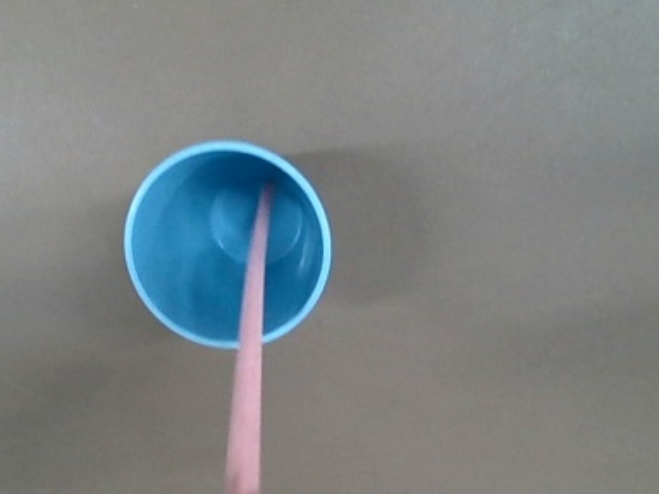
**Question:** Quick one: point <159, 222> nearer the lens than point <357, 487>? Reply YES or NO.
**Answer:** YES

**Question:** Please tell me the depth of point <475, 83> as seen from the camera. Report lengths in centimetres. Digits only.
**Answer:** 34.2

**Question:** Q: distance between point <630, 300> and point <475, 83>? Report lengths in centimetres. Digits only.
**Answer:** 13.9

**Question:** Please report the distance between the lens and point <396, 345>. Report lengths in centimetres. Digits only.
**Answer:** 36.2

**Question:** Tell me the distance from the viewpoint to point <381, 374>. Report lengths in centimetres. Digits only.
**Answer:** 36.4

